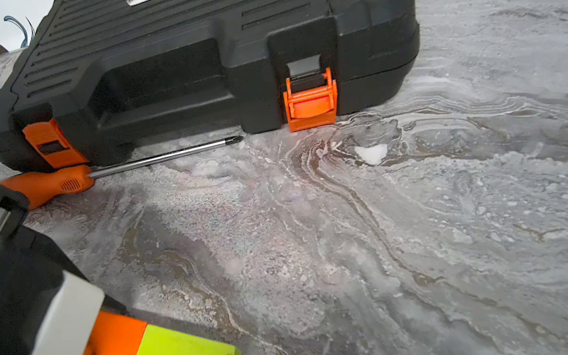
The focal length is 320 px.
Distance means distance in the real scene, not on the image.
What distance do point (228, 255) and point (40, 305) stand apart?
0.411 feet

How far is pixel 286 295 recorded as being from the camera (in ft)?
0.644

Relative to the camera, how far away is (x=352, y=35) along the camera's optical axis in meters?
0.221

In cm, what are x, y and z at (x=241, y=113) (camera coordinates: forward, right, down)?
(25.4, -3.5, -4.7)

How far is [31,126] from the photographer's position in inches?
9.33

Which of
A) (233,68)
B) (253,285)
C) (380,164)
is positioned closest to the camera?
(253,285)

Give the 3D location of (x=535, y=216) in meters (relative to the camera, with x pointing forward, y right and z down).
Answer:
(0.211, 0.136, 0.022)

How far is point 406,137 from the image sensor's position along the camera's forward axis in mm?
259

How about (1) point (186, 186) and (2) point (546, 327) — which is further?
(1) point (186, 186)

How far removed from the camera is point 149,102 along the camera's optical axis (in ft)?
0.896

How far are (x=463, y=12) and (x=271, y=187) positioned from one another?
0.234m

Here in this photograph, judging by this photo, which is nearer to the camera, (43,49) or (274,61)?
(274,61)

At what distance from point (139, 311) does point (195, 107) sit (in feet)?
0.488

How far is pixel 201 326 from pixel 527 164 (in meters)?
0.222

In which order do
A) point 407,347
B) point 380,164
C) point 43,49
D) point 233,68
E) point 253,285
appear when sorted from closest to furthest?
point 407,347 → point 253,285 → point 233,68 → point 380,164 → point 43,49

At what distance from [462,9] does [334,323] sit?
29.4 centimetres

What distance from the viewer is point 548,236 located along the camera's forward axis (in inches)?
8.00

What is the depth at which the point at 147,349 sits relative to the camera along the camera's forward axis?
0.546 feet

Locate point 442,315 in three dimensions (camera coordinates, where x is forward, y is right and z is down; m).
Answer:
(0.183, 0.080, 0.068)

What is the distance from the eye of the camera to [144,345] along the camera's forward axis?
0.168m

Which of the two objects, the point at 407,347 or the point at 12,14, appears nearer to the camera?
the point at 407,347

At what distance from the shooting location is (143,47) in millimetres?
256

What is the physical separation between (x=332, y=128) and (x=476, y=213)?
0.111 metres
